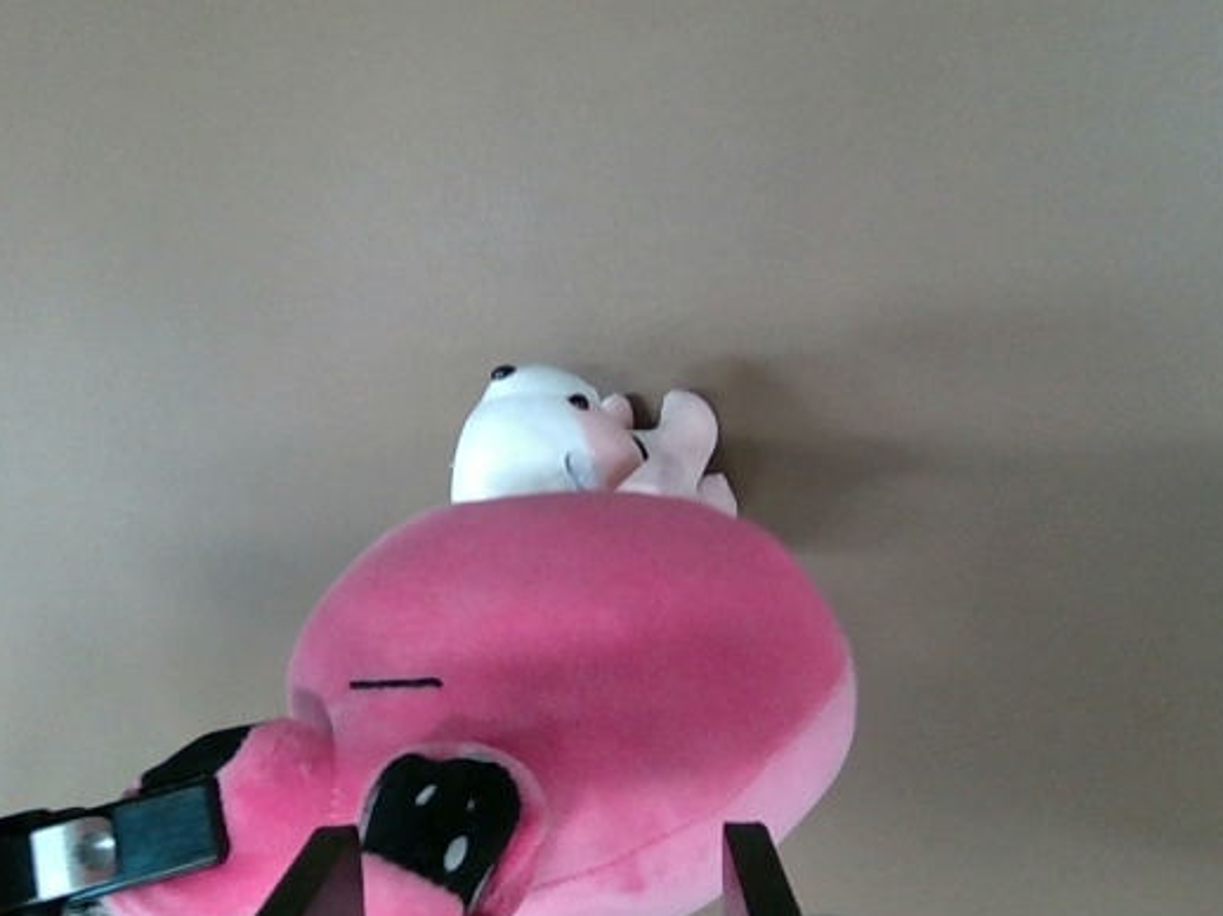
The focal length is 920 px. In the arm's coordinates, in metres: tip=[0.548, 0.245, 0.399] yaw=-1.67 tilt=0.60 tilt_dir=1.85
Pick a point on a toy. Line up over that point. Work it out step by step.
Toy: at (544, 688)
Where the gripper would land: (658, 746)
Offset right in the picture ≈ -0.025 m
Offset up in the picture ≈ 0.012 m
Picture right, in the arm's axes = (cos(yaw), sin(yaw)) = (cos(-1.67), sin(-1.67)) = (-0.099, -0.995)
Picture up, in the arm's axes = (-sin(yaw), cos(yaw)) = (0.995, -0.099)
Move = offset right × picture right + offset up × picture up = -0.025 × (-0.099, -0.995) + 0.012 × (0.995, -0.099) = (0.014, 0.024) m
Target = tip + move = (0.548, 0.245) + (0.014, 0.024) = (0.562, 0.269) m
Length of the move = √(0.014² + 0.024²) = 0.028 m
Already lined up (within 0.02 m)? 0.028 ≥ 0.02, so no
